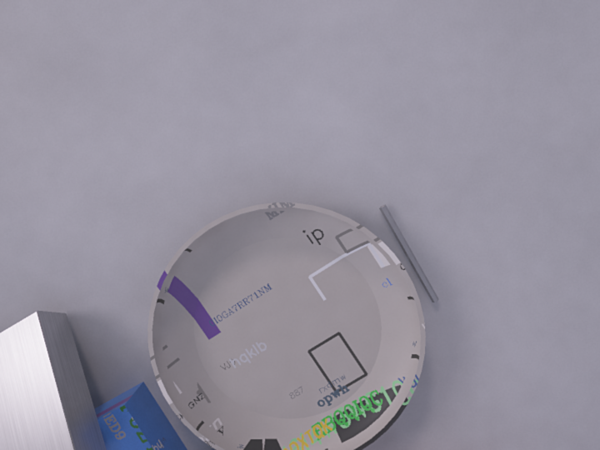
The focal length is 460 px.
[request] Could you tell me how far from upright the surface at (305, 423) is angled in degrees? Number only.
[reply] 68
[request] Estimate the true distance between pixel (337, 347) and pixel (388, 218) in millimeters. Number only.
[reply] 73
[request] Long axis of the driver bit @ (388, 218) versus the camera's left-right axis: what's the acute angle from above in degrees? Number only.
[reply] 60
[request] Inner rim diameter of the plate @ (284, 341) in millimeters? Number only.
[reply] 134
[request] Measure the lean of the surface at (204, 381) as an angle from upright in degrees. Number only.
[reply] 68
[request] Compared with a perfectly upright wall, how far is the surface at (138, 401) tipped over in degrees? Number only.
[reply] 0
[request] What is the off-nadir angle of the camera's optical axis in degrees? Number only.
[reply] 8
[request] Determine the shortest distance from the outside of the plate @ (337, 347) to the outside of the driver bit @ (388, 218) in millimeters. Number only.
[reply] 10
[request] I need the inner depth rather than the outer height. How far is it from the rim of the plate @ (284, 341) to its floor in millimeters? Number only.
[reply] 15
